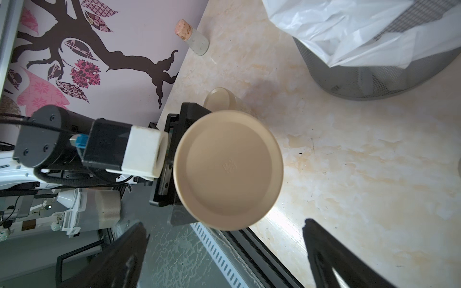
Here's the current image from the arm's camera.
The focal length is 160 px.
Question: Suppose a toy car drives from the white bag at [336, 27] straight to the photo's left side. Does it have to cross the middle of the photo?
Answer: yes

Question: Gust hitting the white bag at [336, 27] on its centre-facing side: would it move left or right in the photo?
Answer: right

